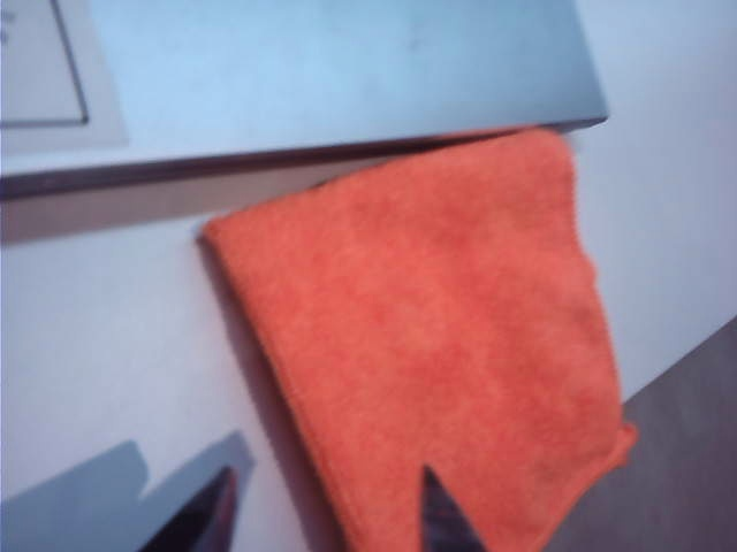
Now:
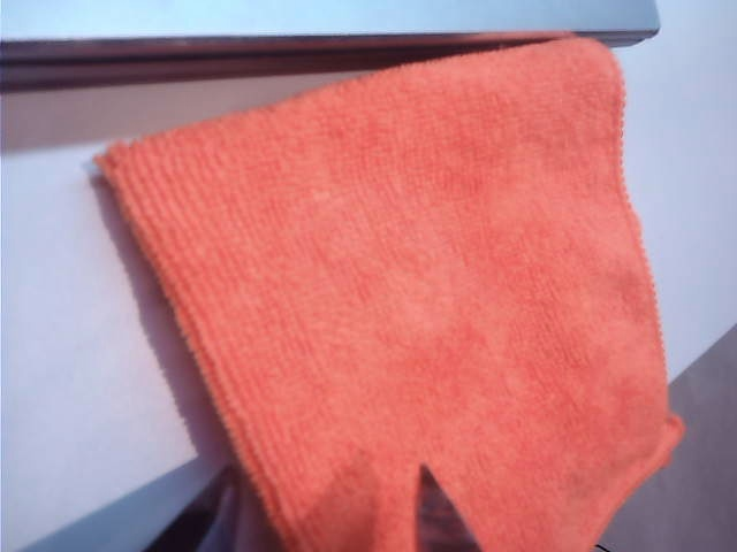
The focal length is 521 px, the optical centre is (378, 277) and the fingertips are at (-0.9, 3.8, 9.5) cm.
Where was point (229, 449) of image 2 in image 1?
[290, 422]
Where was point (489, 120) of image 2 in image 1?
[471, 194]
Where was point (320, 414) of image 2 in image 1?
[351, 403]
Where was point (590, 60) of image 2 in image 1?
[546, 148]
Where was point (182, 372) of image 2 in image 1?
[256, 370]
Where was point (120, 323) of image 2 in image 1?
[211, 335]
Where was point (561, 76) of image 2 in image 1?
[524, 161]
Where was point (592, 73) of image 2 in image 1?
[548, 157]
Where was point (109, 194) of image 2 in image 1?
[210, 250]
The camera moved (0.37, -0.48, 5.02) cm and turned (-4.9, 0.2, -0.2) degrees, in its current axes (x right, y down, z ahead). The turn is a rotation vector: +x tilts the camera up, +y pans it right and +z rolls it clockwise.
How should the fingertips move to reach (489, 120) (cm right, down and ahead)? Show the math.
Match in image 1: (471, 194)
Lens distortion: small
Corrected for the turn = (471, 194) rotated by (4.9, -0.2, 0.2) degrees = (471, 148)
Shift in y = 148 - 120 = 28 px
Pixels from centre = 148 - 277 = -129 px
Depth = (focal length * move down - pixels from centre * move ahead) / shift = (521 * (-0.48) - (-129) * 5.02) / 28 = (-250.08 - (-647.58)) / 28 = 397.5 / 28 = 14.2 cm
Right of the camera = (x - centre x) * depth / focal length = (489 - 378) * 14.2 / 521 = 3.0 cm
Down from the camera = (y - centre y) * depth / focal length = (120 - 277) * 14.2 / 521 = -4.3 cm
Offset = (right, down, depth) - fingertips = (3.0, -4.3, 14.2) - (-0.9, 3.8, 9.5) = (3.9, -8.1, 4.7) cm
Is that point where the fingertips would close? no
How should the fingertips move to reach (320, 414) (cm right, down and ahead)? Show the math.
Match in image 1: (351, 403)
Lens distortion: small
Corrected for the turn = (351, 403) rotated by (4.9, -0.2, 0.2) degrees = (349, 357)
Shift in y = 357 - 414 = -57 px
Pixels from centre = 357 - 277 = 80 px
Depth = (focal length * move down - pixels from centre * move ahead) / shift = (521 * (-0.48) - 80 * 5.02) / (-57) = (-250.08 - 401.6) / (-57) = -651.68 / (-57) = 11.4 cm
Right of the camera = (x - centre x) * depth / focal length = (320 - 378) * 11.4 / 521 = -1.3 cm
Down from the camera = (y - centre y) * depth / focal length = (414 - 277) * 11.4 / 521 = 3.0 cm
Offset = (right, down, depth) - fingertips = (-1.3, 3.0, 11.4) - (-0.9, 3.8, 9.5) = (-0.4, -0.8, 1.9) cm
Is that point where the fingertips would close? no
